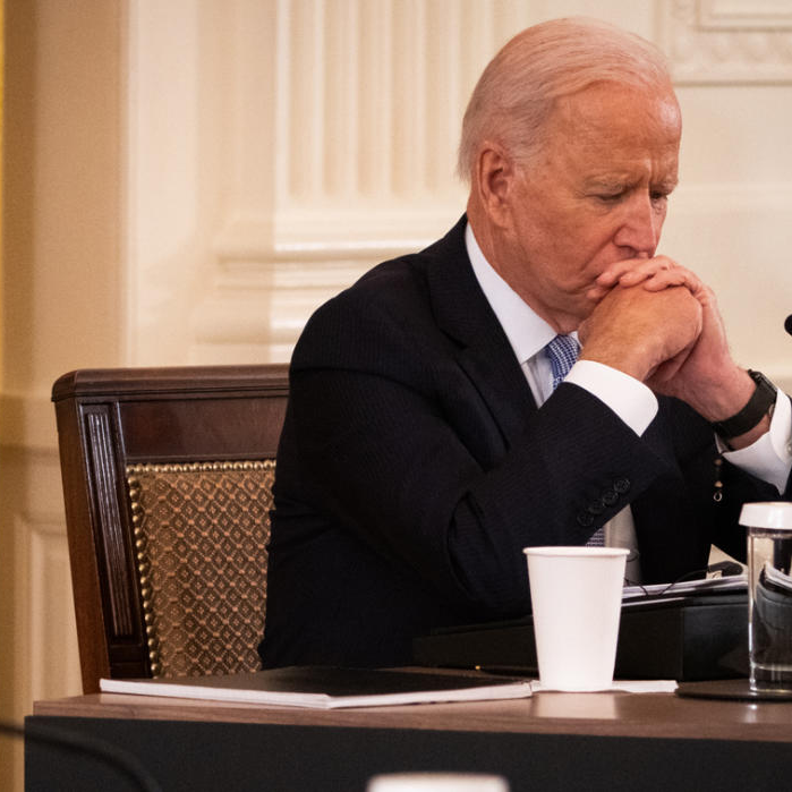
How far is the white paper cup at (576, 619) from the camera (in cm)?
648.5
